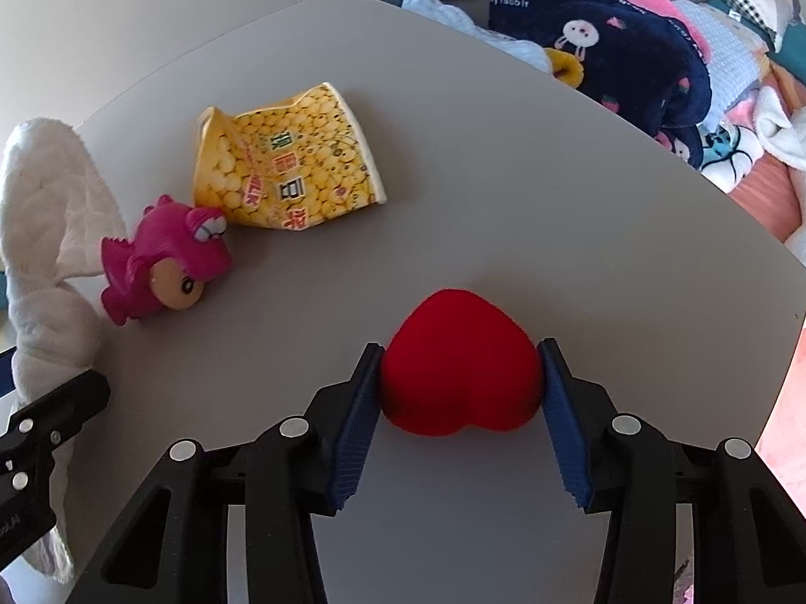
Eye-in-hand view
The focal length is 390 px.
Can you estimate how wide the red heart-shaped cushion actually is (millimeters)? Return JSON.
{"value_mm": 43}
Given the red heart-shaped cushion and the yellow snack bag, return the one closer to the camera. Return JSON.
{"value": "red heart-shaped cushion"}
